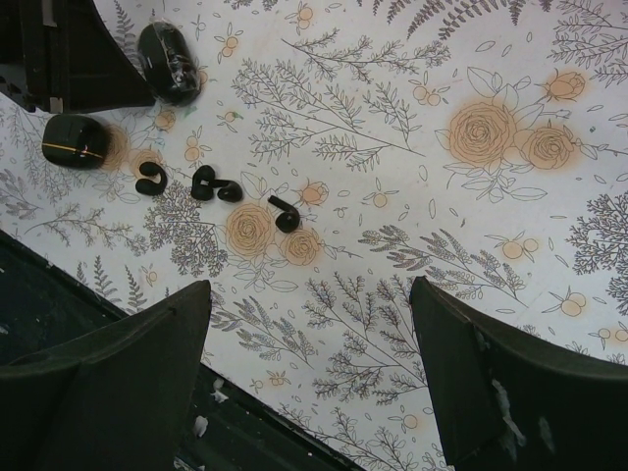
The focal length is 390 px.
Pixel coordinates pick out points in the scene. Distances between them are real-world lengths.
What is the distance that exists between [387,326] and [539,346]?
0.179 metres

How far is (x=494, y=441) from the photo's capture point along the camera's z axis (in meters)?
0.081

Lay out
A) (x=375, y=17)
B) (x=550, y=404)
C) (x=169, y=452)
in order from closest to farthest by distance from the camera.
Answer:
(x=550, y=404), (x=169, y=452), (x=375, y=17)

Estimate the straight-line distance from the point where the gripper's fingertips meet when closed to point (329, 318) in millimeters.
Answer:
126

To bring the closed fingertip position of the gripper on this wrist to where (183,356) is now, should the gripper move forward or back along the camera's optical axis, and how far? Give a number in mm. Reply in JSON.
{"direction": "back", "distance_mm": 33}

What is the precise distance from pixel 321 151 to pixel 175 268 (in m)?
0.145

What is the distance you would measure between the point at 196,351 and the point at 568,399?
108mm

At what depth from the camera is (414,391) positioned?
0.253m

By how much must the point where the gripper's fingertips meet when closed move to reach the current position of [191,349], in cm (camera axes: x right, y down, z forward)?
(-3.8, 1.7, -2.4)

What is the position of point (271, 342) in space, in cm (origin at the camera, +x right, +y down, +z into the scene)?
(-3.1, 7.5, 28.0)

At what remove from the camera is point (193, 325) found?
12.7cm

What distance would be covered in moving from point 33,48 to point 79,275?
18.5cm

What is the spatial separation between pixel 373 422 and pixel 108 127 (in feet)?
1.028

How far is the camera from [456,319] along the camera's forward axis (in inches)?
4.05

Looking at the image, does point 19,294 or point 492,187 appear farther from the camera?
point 19,294

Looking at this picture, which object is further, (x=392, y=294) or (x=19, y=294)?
(x=19, y=294)

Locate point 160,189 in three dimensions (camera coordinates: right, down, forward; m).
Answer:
(-0.121, -0.039, 0.303)

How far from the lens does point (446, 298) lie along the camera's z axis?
0.120 meters

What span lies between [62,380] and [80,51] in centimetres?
25.3

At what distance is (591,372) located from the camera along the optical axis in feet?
0.204

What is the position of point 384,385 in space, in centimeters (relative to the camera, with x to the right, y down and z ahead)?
(4.7, 9.8, 25.9)

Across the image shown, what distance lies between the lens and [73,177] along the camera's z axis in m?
0.331

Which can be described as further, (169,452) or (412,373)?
(412,373)

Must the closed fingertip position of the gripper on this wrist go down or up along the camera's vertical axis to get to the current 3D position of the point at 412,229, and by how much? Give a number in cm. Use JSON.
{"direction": "up", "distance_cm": 2.6}

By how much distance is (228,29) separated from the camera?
0.298 meters

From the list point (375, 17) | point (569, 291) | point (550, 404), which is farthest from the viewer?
point (375, 17)

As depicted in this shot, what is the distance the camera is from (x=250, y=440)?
283 mm
